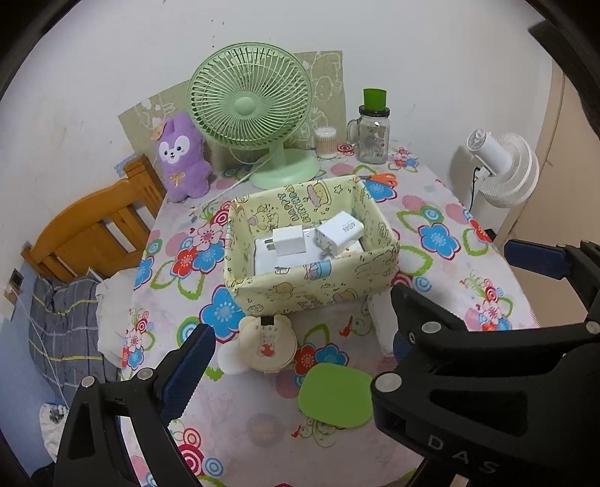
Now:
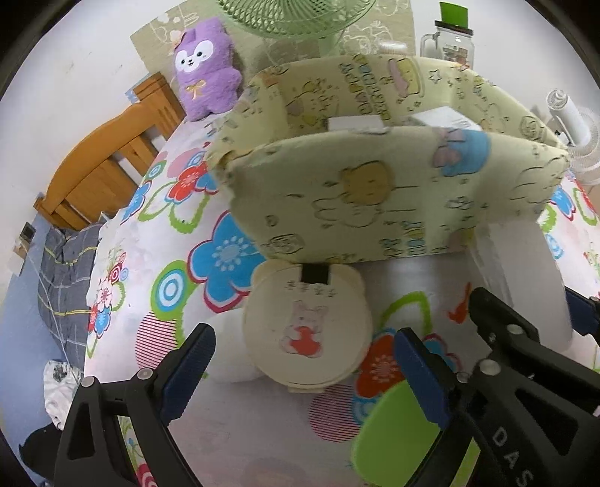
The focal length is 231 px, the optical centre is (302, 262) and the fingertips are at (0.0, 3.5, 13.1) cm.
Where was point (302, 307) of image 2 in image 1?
[263, 336]
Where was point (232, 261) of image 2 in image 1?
[227, 316]
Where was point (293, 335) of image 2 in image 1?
[261, 348]
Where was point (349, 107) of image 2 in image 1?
[285, 218]
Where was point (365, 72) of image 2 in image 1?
[293, 197]
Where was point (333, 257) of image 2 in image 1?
[277, 311]
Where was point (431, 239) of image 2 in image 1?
[322, 299]
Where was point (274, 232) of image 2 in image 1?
[250, 304]
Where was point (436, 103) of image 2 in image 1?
[340, 206]
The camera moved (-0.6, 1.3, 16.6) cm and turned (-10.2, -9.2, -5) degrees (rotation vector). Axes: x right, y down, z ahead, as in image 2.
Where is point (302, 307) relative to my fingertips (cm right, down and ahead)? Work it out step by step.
Match in image 1: (263, 336)
Lens distortion: too large to triangulate
Estimated depth ≈ 12.9 cm
Right of the camera = (x - centre x) * depth / focal length = (302 - 302) * 12.9 / 231 = 0.0 cm
Down from the camera = (y - centre y) * depth / focal length = (307 - 262) * 12.9 / 231 = 2.5 cm
From the fingertips = (right, down, depth) - fingertips = (0.0, 2.5, 12.9) - (0.0, 3.5, 13.1) = (0.0, -1.0, -0.2) cm
Would the fingertips close on that exact spot? yes
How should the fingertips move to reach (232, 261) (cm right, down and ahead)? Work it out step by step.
Match in image 1: (227, 316)
Lens distortion: too large to triangulate
Estimated depth ≈ 18.0 cm
Right of the camera ≈ -5.7 cm
Down from the camera ≈ 0.0 cm
From the fingertips = (right, down, depth) - fingertips = (-5.7, 0.0, 18.0) - (0.0, 3.5, 13.1) = (-5.7, -3.5, 4.9) cm
Would the fingertips close on that exact spot? no
